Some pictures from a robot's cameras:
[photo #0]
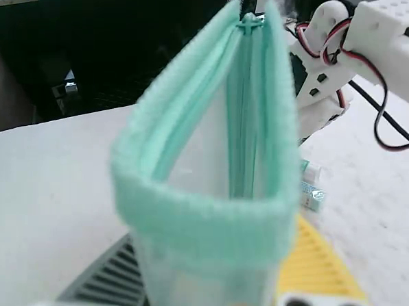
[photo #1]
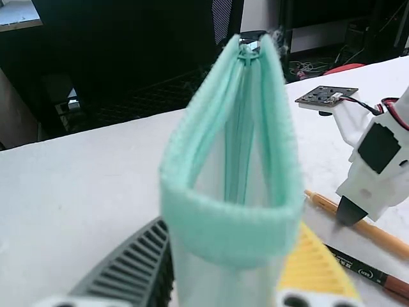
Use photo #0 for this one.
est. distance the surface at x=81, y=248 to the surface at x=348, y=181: 28 cm
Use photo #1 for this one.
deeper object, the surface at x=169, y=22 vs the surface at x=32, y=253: The surface at x=169, y=22
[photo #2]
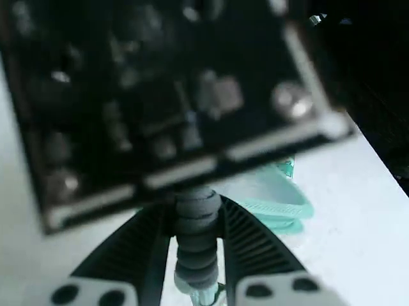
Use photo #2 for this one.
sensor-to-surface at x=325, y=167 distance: 43 cm
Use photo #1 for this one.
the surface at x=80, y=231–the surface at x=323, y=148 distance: 34 cm
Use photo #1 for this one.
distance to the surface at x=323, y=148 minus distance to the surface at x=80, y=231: 10 cm
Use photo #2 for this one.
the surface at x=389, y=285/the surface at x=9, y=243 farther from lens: The surface at x=389, y=285
